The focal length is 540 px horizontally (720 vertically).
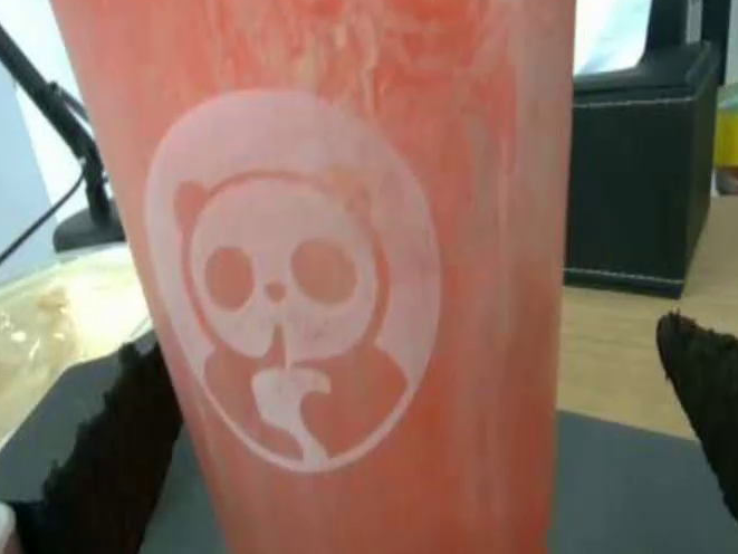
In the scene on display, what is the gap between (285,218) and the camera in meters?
0.067

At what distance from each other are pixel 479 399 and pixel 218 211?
4.0 centimetres

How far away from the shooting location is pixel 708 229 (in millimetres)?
375

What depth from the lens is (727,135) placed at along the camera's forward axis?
0.586m

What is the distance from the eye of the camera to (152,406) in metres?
0.098

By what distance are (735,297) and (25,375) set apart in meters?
0.400

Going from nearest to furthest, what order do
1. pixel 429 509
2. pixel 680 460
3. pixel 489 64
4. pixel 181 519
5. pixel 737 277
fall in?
pixel 489 64, pixel 429 509, pixel 680 460, pixel 181 519, pixel 737 277

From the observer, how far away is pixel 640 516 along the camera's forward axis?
200 millimetres

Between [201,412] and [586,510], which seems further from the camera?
[586,510]

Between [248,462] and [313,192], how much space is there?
0.037 metres

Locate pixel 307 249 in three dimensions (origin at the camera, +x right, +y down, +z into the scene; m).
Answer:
(-0.008, -0.003, 0.068)

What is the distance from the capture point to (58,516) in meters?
0.073

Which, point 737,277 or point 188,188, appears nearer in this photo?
point 188,188

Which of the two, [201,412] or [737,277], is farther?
[737,277]

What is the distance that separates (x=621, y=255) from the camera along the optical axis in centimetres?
33.6

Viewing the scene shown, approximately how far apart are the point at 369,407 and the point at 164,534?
213mm

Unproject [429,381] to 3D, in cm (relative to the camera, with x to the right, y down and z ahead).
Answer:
(0.8, 1.1, 7.4)

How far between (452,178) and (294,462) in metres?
0.040

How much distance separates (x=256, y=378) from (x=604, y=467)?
193mm

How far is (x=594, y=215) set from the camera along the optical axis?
33.6 cm

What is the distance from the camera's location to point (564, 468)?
22.8 cm

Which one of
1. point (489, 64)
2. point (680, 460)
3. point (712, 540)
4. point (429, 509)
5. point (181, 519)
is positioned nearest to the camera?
point (489, 64)

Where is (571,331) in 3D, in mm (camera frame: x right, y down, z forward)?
(122, 24, 322)
